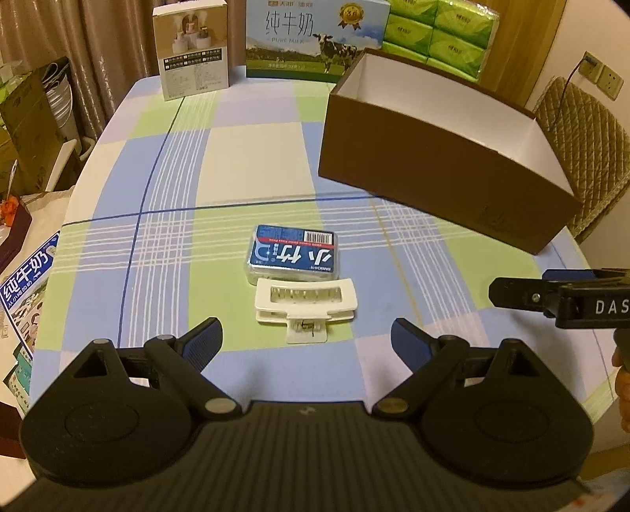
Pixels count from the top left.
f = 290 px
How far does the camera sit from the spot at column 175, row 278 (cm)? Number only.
27.0
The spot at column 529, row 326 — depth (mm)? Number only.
264
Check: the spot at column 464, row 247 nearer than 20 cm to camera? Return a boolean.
False
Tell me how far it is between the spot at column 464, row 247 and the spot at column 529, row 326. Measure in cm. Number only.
13.1
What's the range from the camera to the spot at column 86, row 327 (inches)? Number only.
8.8
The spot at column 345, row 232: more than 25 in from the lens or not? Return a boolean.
False
